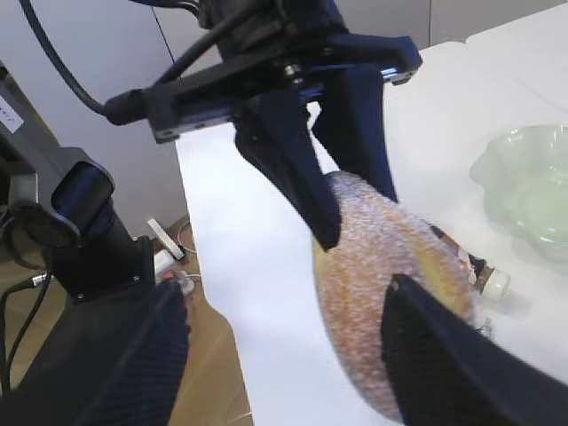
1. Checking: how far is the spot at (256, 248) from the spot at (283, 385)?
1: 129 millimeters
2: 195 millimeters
2
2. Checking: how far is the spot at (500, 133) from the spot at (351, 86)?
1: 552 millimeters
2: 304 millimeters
1
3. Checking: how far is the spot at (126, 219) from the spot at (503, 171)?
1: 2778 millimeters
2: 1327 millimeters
2
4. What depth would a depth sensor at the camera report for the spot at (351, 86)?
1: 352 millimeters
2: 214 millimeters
2
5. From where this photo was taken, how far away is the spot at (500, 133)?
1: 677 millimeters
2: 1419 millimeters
1
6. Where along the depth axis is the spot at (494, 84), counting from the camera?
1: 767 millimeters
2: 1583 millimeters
1
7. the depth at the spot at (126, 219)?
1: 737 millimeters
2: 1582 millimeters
2
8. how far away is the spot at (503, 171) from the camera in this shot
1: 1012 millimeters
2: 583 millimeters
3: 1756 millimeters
2
